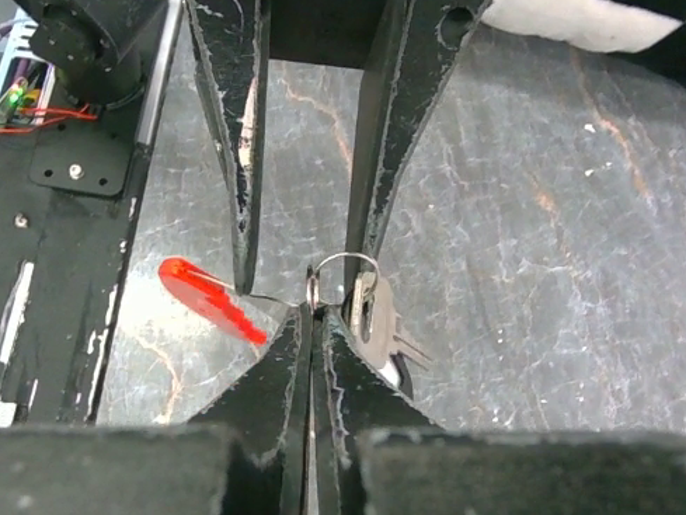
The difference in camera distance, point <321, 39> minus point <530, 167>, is -35.4 cm.
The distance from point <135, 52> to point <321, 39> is 31.0 cm.
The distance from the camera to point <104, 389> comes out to 41.1 cm.
